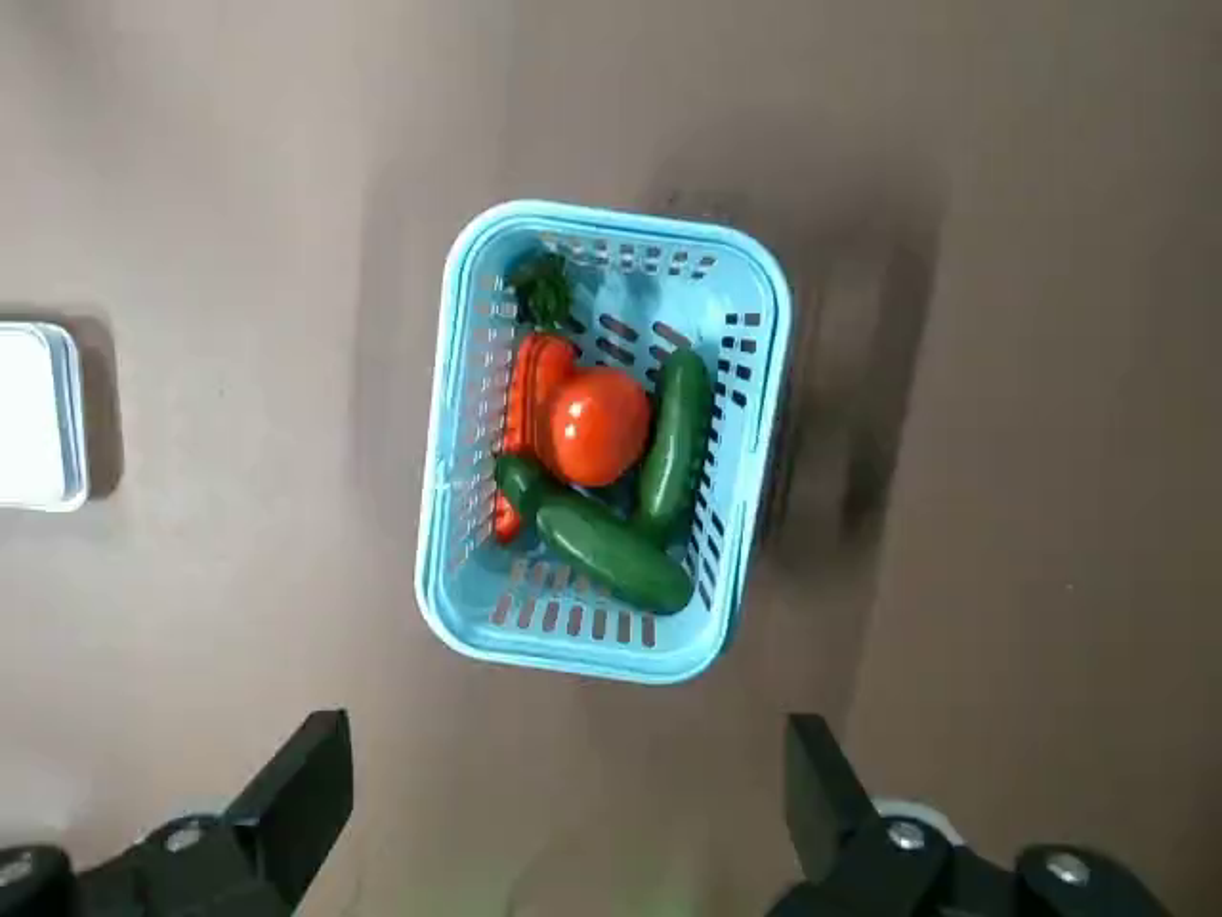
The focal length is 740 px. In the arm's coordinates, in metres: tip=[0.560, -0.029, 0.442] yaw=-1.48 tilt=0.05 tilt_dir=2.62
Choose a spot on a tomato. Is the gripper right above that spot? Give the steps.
Tomato: at (598, 425)
Spot straight below the gripper: (619, 455)
Offset right in the picture ≈ -0.014 m
Offset up in the picture ≈ 0.022 m
Picture right, in the arm's axes = (cos(yaw), sin(yaw)) = (cos(-1.48), sin(-1.48)) = (0.091, -0.996)
Picture up, in the arm's axes = (-sin(yaw), cos(yaw)) = (0.996, 0.091)
Move = offset right * picture right + offset up * picture up = -0.014 * (0.091, -0.996) + 0.022 * (0.996, 0.091) = (0.021, 0.016) m
Target = tip + move = (0.560, -0.029) + (0.021, 0.016) = (0.581, -0.013) m
Length of the move = sqrt(0.021^2 + 0.016^2) = 0.026 m
Lined up (within 0.02 m)? 0.026 >= 0.02, so no
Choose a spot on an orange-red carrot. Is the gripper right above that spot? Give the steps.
Orange-red carrot: at (527, 404)
Spot straight below the gripper: (619, 455)
Offset right in the picture ≈ -0.068 m
Offset up in the picture ≈ 0.034 m
Picture right, in the arm's axes = (cos(yaw), sin(yaw)) = (cos(-1.48), sin(-1.48)) = (0.091, -0.996)
Picture up, in the arm's axes = (-sin(yaw), cos(yaw)) = (0.996, 0.091)
Move = offset right * picture right + offset up * picture up = -0.068 * (0.091, -0.996) + 0.034 * (0.996, 0.091) = (0.028, 0.071) m
Target = tip + move = (0.560, -0.029) + (0.028, 0.071) = (0.588, 0.042) m
Length of the move = sqrt(0.028^2 + 0.071^2) = 0.076 m
Lined up (within 0.02 m)? 0.076 >= 0.02, so no
